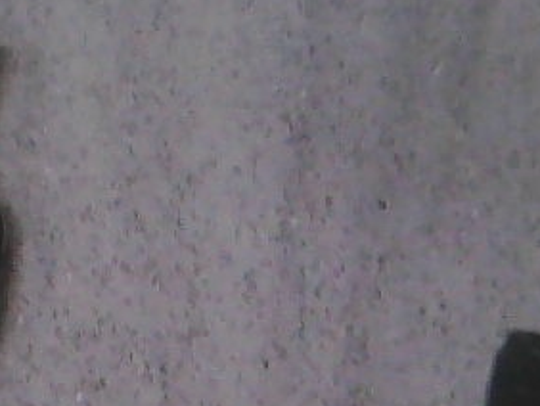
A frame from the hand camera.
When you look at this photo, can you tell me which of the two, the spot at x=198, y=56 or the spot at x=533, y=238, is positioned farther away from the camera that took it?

spot at x=198, y=56

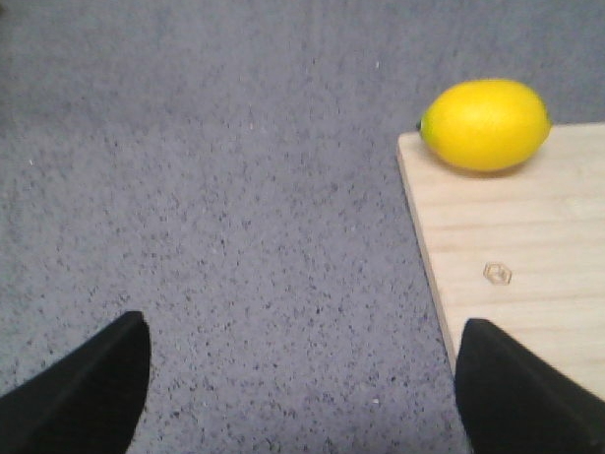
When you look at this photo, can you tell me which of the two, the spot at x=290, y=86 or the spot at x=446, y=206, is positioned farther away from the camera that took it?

spot at x=290, y=86

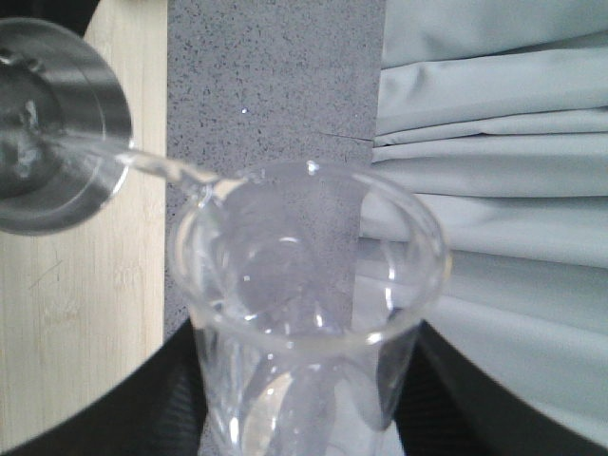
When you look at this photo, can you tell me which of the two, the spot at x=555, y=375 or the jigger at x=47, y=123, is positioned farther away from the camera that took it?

spot at x=555, y=375

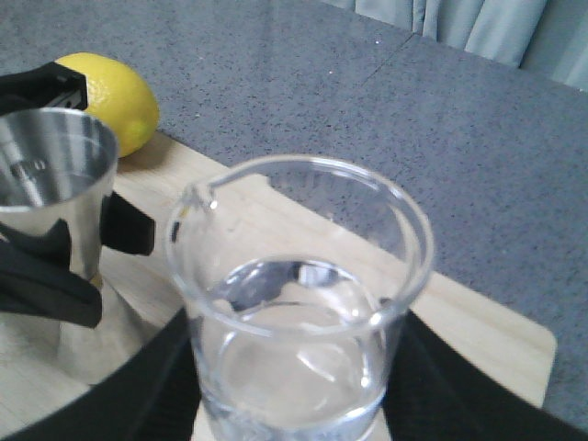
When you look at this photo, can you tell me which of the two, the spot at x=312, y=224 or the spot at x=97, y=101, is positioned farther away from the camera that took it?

spot at x=97, y=101

